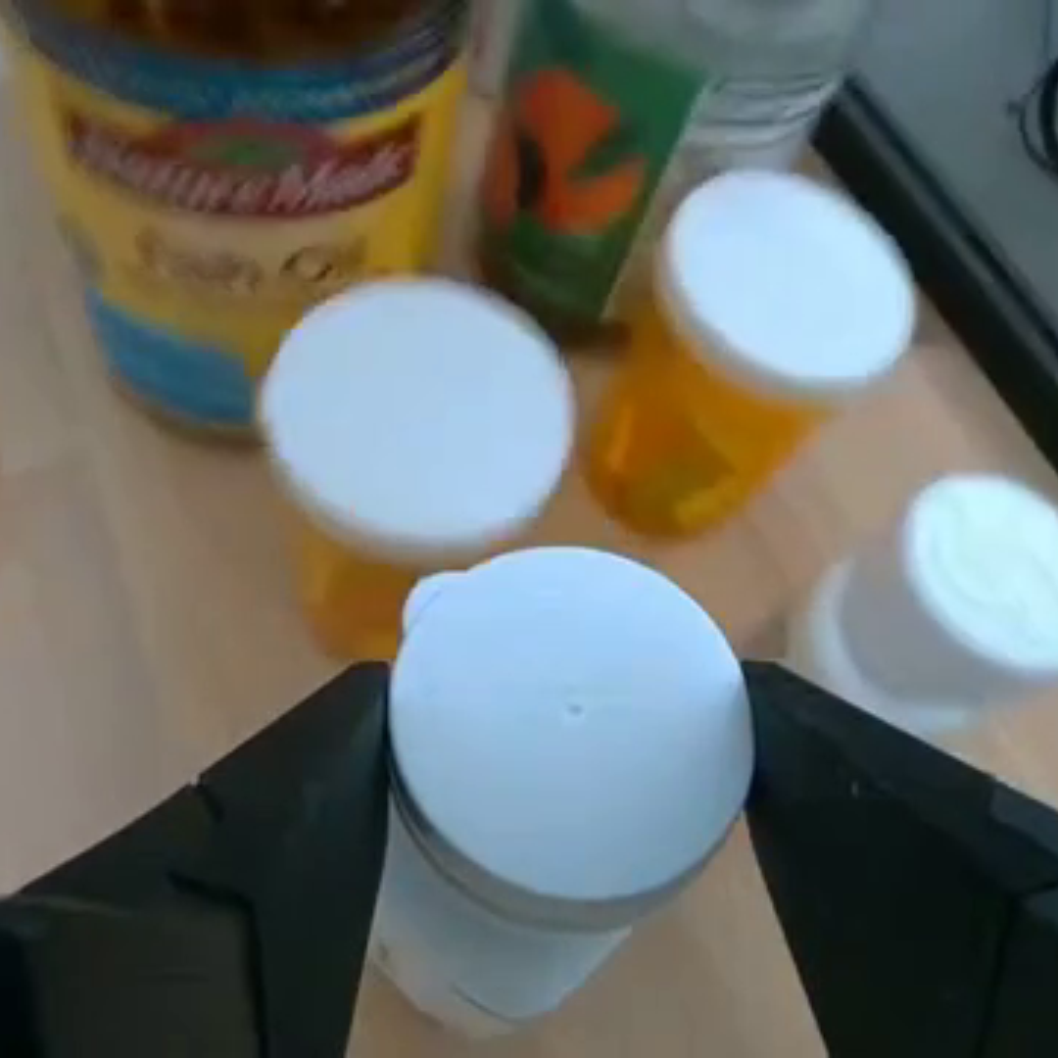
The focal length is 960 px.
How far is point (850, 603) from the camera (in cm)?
15.4
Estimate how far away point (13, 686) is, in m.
0.219
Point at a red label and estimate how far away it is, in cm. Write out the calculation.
Pixel: (239, 166)
Opposite edges: (80, 166), (412, 169)
Size in the image = sqrt((412 - 80)**2 + (169 - 166)**2) = 332 px
Actual size ~ 4.9 cm
Distance from the camera = focal length * actual size / size in the image = 960 * 4.9 / 332 = 14.2 cm
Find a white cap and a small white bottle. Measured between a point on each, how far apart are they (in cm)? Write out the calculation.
White cap: at (415, 386), depth ~ 13.7 cm
Small white bottle: at (956, 618), depth ~ 13.5 cm
Offset across the image ~ 8.4 cm
Depth offset = 13.7 - 13.5 = 0.2 cm
Straight-line distance = sqrt(offset across the image**2 + depth offset**2) = sqrt(8.4**2 + 0.2**2) = 8.4 cm
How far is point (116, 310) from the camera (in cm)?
17.2
